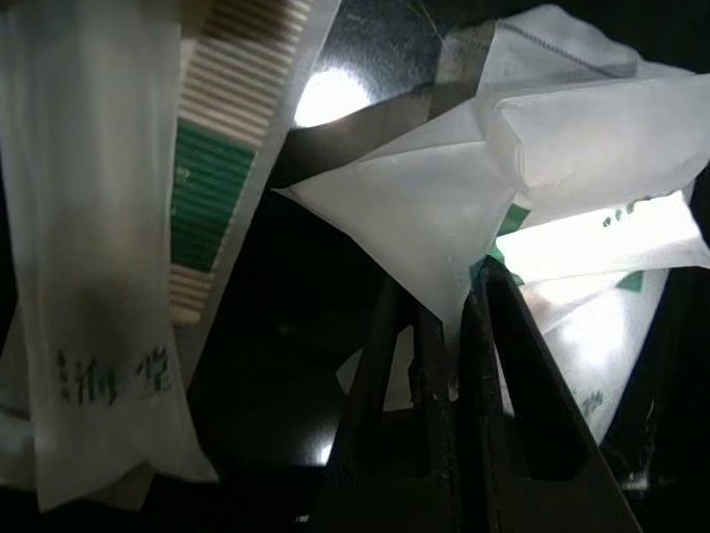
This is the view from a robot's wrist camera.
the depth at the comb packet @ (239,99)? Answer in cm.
13.8 centimeters
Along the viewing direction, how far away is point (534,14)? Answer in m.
0.148 meters
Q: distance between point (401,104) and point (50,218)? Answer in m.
0.075 meters
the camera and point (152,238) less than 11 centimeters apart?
no
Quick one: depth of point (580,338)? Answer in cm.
16.6 centimeters
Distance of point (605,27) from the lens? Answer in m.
0.154 meters
